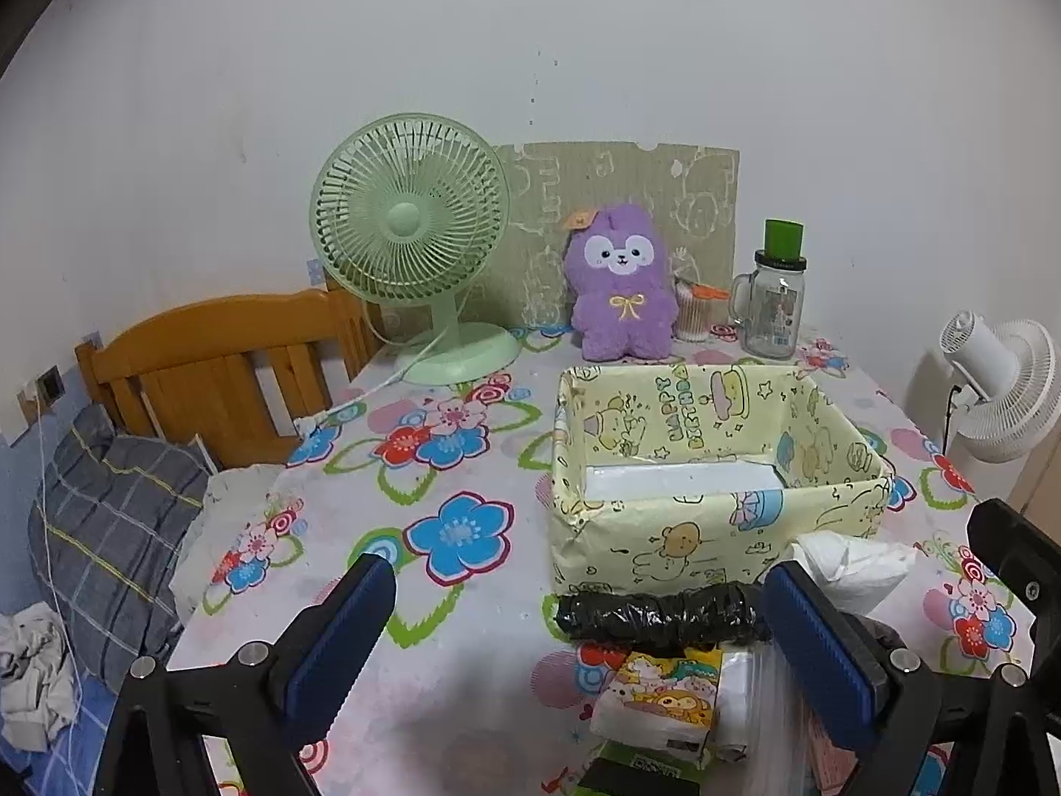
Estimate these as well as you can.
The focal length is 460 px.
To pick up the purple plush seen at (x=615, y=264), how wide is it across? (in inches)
Roughly 5.0 in
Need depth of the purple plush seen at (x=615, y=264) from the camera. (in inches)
Roughly 21.7 in
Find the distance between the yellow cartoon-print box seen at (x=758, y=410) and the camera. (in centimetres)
Roughly 35.1 cm
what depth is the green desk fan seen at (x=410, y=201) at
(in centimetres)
Roughly 38.5 cm
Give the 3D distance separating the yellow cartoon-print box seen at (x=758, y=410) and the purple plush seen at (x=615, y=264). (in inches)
Roughly 11.7 in
